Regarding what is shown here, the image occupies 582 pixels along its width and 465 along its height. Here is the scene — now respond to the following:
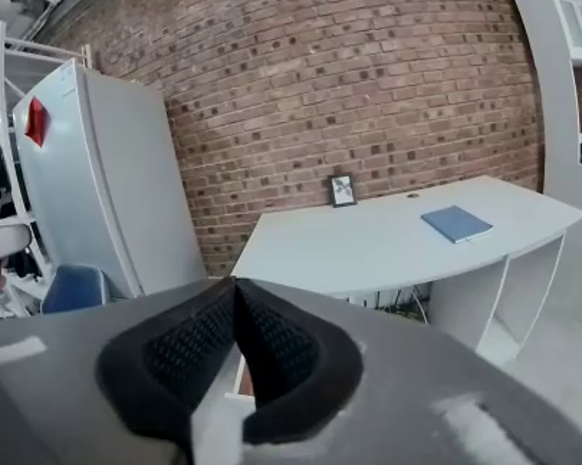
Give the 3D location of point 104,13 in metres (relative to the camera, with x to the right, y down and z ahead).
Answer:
(-1.083, -1.285, 0.558)

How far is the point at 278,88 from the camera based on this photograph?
0.830 meters

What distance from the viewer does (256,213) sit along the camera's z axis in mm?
1095

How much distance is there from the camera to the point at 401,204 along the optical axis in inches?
35.49

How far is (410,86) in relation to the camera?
81.7 cm

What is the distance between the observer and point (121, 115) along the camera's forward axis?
532mm

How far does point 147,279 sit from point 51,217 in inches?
17.63

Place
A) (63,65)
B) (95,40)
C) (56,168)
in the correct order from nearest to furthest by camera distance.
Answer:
(63,65)
(56,168)
(95,40)

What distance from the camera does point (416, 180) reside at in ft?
3.287

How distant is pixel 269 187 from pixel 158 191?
0.513 metres

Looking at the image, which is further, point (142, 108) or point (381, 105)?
point (381, 105)

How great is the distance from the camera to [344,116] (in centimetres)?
88.5

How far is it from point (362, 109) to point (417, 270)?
70.5cm

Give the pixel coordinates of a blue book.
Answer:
(456, 224)

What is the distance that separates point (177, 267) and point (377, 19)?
1451 millimetres

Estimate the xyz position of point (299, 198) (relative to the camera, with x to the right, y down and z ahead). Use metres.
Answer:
(0.044, -0.160, 1.055)

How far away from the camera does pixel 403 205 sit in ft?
2.908

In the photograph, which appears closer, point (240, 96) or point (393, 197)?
point (240, 96)
